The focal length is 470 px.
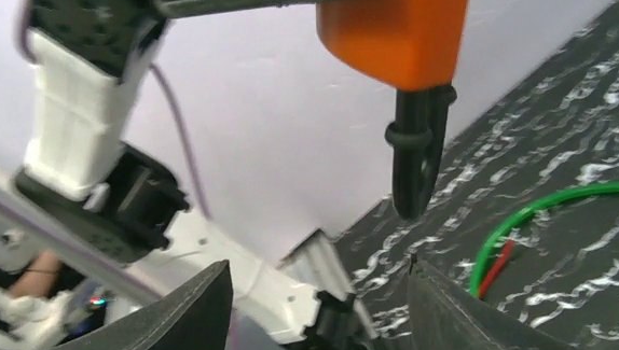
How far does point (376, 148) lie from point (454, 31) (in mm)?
763

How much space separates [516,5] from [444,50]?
0.818 metres

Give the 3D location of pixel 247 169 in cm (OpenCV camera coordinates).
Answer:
(-10.5, -0.8, 80.4)

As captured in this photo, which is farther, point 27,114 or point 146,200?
point 27,114

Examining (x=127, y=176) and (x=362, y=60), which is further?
(x=127, y=176)

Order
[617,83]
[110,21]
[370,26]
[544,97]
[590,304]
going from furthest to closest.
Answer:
[544,97] > [617,83] > [590,304] > [110,21] > [370,26]

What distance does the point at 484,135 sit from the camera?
0.781 metres

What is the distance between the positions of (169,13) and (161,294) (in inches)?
30.13

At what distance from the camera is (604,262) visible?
0.505 meters

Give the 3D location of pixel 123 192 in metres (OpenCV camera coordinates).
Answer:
(-0.170, 0.016, 0.433)

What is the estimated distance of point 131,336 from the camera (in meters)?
0.084

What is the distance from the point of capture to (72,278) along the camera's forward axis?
1.434m

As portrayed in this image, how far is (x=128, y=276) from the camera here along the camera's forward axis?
2.584ft

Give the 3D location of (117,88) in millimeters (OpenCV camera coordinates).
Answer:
(-121, -54, 302)

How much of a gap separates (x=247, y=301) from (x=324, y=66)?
42.0 centimetres

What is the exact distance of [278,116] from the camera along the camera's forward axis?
779 mm

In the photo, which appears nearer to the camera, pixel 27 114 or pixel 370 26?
pixel 370 26

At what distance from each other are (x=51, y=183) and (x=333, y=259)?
1.682ft

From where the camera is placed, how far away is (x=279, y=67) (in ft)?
2.450

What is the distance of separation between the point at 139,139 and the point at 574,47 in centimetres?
73.1

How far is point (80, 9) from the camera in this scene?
24.6cm

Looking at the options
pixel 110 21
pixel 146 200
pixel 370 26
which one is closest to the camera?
pixel 370 26

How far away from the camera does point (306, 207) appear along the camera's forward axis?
863 millimetres
